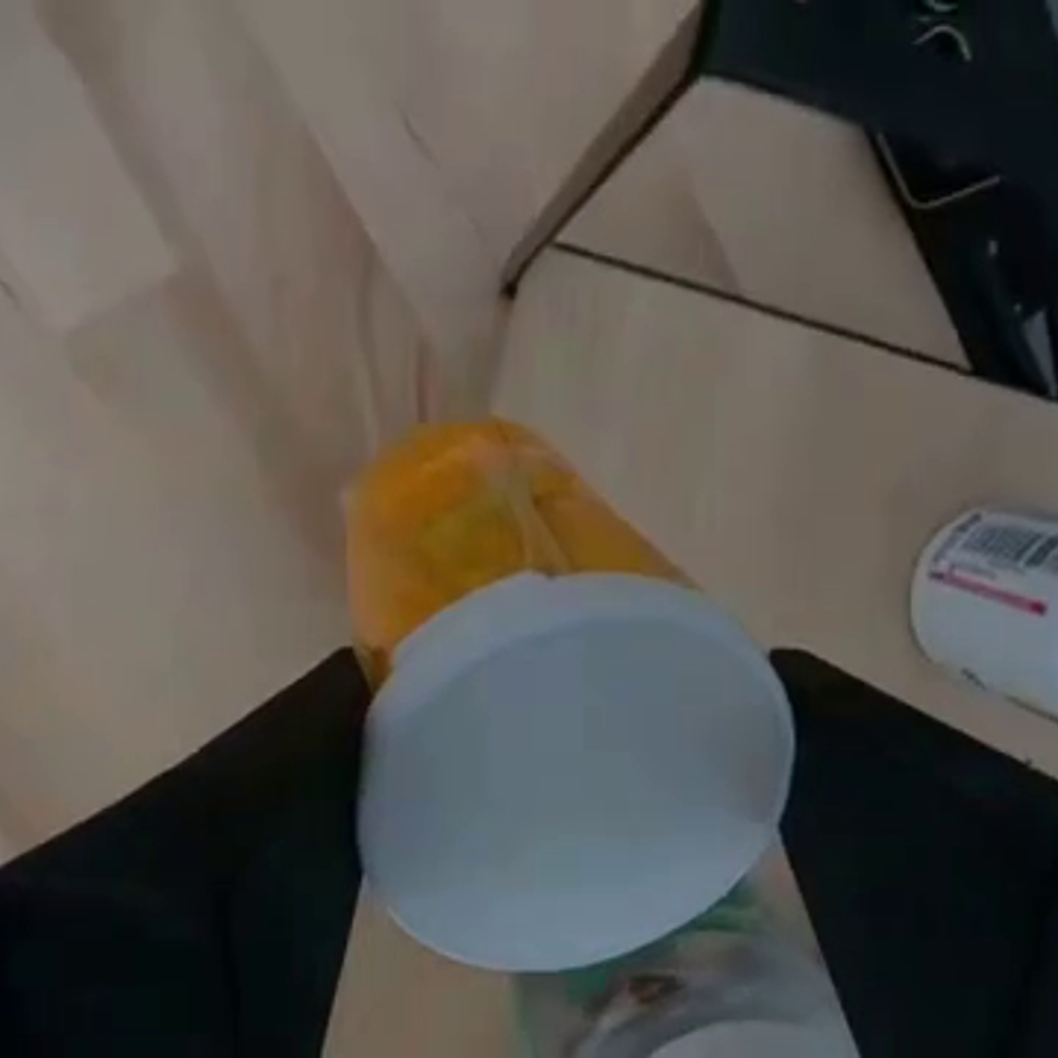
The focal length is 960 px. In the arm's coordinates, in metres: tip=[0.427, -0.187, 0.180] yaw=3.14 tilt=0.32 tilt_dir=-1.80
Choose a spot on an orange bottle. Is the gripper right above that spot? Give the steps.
Orange bottle: pixel (501, 565)
Spot straight below the gripper: (582, 703)
Error right in the image ≈ -0.010 m
Error up in the image ≈ 0.017 m
Image right, in the arm's axes = (cos(yaw), sin(yaw)) = (cos(3.14), sin(3.14)) = (-1.000, 0.002)
Image up, in the arm's axes = (-sin(yaw), cos(yaw)) = (-0.002, -1.000)
Move = error right × image right + error up × image up = -0.010 × (-1.000, 0.002) + 0.017 × (-0.002, -1.000) = (0.010, -0.017) m
New position = tip + move = (0.427, -0.187) + (0.010, -0.017) = (0.437, -0.204) m
Length of the move = √(0.010² + (-0.017)²) = 0.01972 m
Lined up (within 0.02 m)? 0.01972 < 0.02, so yes
